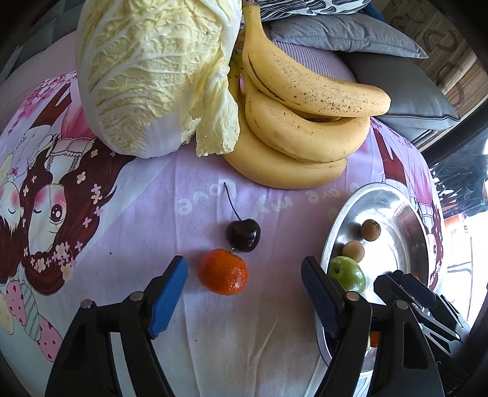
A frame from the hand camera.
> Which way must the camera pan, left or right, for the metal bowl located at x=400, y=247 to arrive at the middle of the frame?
right
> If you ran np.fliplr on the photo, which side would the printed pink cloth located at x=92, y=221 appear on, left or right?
right
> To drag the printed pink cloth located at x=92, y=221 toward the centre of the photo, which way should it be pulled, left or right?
right
